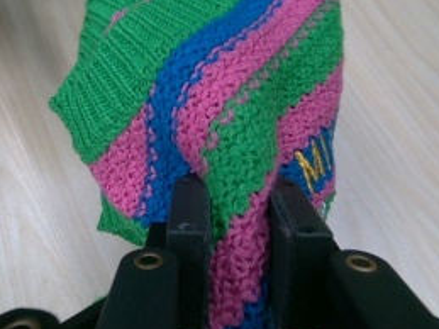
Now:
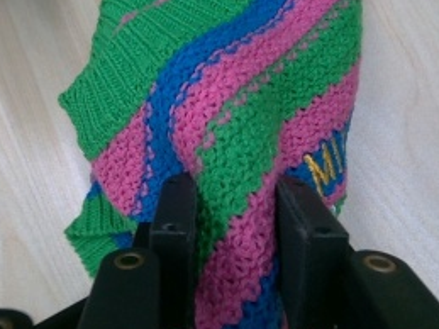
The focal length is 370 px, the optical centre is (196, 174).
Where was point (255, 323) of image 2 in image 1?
moved
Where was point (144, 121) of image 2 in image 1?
moved
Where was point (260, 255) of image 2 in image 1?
moved
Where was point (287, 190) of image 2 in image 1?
on the gripper
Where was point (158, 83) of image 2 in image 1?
moved
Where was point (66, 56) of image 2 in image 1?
hidden
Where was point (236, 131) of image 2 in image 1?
moved
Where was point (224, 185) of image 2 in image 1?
moved
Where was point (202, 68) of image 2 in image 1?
moved
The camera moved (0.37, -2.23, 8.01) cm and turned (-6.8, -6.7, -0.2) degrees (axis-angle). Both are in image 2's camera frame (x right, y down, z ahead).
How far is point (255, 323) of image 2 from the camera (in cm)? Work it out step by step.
In image 1: it moved, so can't triangulate
Estimated depth ~ 8.2 cm
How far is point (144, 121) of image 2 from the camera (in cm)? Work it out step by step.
In image 1: it moved, so can't triangulate
Estimated depth ~ 11.2 cm
